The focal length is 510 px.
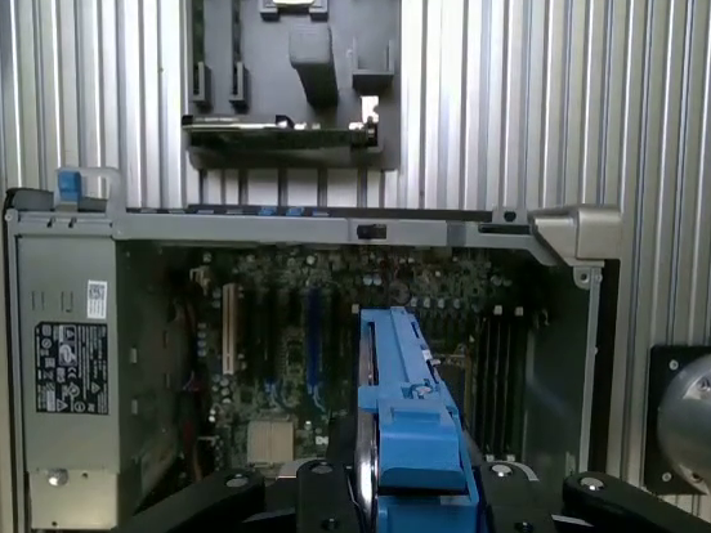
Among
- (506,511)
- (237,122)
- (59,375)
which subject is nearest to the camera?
(506,511)

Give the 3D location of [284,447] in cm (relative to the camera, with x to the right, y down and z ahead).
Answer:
(-7.0, 17.8, 49.2)

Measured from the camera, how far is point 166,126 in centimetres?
50.1

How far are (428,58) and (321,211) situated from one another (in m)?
0.185

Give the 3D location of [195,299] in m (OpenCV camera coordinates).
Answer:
(-0.153, 0.031, 0.482)

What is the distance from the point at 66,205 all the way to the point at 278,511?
0.316 m

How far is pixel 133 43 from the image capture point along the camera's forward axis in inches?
19.59

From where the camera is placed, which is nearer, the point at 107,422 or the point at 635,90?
the point at 107,422

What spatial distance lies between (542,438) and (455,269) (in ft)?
0.565

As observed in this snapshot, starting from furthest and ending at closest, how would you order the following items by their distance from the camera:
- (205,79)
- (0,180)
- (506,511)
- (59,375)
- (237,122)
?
1. (0,180)
2. (205,79)
3. (237,122)
4. (59,375)
5. (506,511)

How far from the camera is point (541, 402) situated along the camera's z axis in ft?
1.488

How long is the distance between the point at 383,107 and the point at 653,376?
390 mm

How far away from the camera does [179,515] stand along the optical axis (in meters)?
0.086

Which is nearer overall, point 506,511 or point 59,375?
point 506,511

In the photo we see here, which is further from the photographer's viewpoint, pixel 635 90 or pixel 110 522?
pixel 635 90

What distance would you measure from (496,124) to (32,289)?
0.422 metres

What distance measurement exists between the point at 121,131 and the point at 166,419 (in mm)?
283

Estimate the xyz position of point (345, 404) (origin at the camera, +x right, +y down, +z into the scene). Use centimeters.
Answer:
(-0.9, 13.6, 49.3)

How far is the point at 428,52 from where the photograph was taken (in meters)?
0.497

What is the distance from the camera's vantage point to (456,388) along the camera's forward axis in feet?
1.602

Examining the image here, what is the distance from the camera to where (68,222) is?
1.103ft

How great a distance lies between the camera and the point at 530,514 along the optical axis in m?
0.087

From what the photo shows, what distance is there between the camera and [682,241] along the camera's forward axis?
1.665ft
